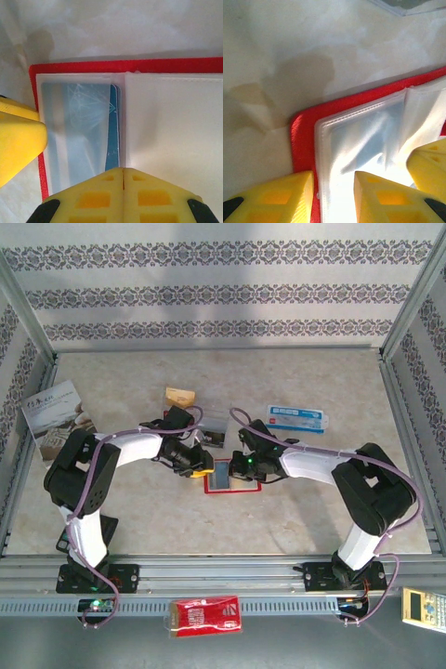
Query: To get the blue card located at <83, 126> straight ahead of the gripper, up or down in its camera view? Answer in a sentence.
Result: Head up to aim at the blue card located at <83, 126>.
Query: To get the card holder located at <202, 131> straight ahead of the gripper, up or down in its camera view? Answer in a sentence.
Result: Head up to aim at the card holder located at <202, 131>.
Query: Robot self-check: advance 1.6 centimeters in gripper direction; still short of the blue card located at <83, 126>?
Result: yes
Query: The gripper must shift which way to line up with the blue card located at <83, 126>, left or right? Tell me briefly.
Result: Left for the blue card located at <83, 126>.
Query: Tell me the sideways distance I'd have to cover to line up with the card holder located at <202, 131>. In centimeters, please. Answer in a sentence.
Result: My estimate is 3.3 centimeters to the right.
